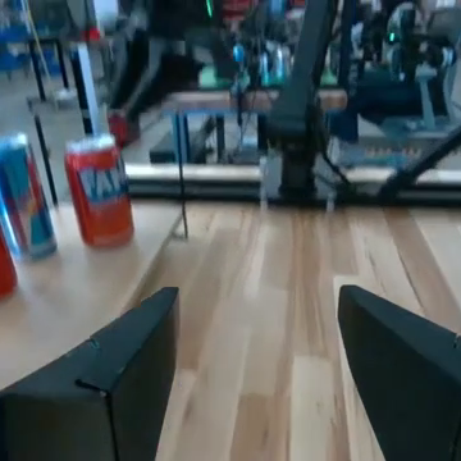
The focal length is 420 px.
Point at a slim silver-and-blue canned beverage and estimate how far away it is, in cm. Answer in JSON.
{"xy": [8, 159], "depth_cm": 43.3}
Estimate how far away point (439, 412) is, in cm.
6.5
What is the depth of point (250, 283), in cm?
50.1
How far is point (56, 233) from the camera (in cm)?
54.1
